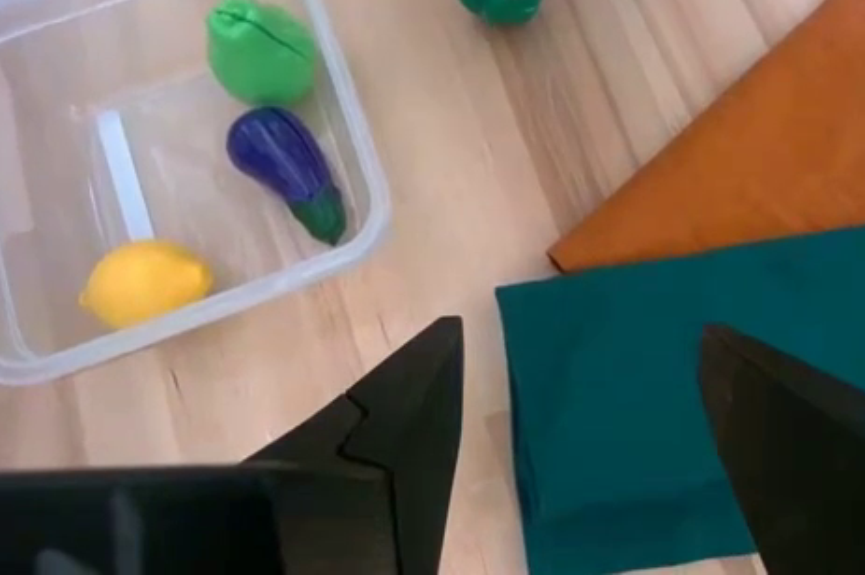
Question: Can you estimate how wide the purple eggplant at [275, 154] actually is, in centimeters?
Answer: 3 centimeters.

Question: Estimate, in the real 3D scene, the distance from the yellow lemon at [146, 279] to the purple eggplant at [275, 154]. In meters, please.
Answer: 0.08 meters.

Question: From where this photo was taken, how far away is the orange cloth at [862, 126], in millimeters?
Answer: 309 millimeters.

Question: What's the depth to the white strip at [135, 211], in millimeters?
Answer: 304 millimeters.

